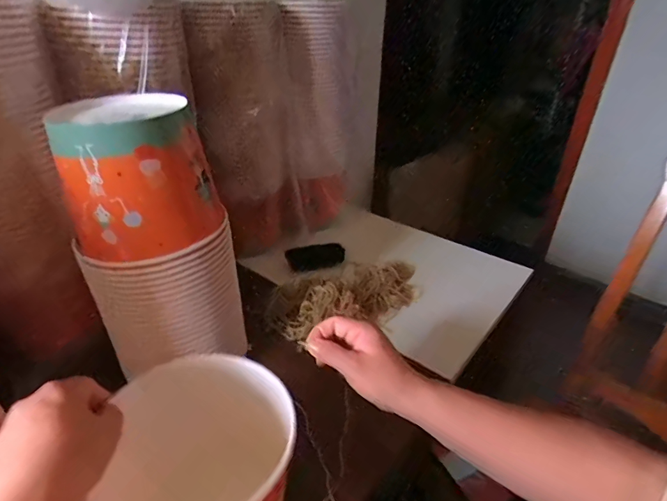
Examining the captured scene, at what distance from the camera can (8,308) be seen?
45.1 cm

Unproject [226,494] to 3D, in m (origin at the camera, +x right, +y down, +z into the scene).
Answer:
(-0.111, 0.253, 0.419)

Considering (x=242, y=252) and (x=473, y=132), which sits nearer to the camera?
(x=473, y=132)

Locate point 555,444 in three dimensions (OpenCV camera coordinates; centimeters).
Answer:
(19.1, 16.6, 34.7)

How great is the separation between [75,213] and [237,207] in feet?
1.247

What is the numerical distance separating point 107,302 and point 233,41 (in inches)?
15.85

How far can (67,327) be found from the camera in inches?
19.26

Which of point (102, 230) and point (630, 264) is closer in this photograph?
point (102, 230)

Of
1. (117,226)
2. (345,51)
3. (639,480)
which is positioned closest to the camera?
(639,480)

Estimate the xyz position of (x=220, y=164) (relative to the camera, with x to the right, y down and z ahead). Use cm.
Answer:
(-20.4, -15.5, 73.1)

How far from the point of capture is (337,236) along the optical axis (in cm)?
80.9

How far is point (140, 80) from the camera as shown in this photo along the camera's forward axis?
1.627 ft

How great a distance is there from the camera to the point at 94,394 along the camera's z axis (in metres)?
0.325

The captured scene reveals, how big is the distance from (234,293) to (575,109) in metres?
0.453

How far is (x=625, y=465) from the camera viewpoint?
324mm

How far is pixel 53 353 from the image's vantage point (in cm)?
47.8

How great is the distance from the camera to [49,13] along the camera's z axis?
0.443 meters

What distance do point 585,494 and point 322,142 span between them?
0.654 meters

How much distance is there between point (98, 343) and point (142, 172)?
0.261m

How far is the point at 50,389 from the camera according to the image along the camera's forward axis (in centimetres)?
28.4

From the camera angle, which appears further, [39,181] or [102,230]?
[39,181]

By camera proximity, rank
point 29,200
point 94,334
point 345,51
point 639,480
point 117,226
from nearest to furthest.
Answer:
point 639,480, point 117,226, point 29,200, point 94,334, point 345,51

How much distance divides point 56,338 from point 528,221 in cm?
79.4
